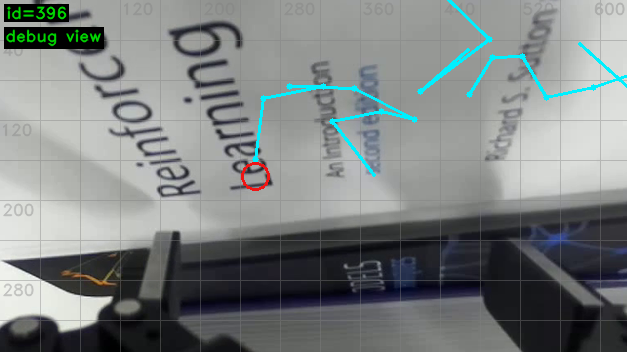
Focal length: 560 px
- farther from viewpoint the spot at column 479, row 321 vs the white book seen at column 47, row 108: The spot at column 479, row 321.
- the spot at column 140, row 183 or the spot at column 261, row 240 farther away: The spot at column 261, row 240.
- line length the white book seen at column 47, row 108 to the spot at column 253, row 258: 8.2 cm.
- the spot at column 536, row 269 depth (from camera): 14.3 cm.
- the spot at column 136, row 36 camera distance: 9.4 cm.
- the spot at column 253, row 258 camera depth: 17.1 cm.
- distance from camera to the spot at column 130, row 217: 15.6 cm.
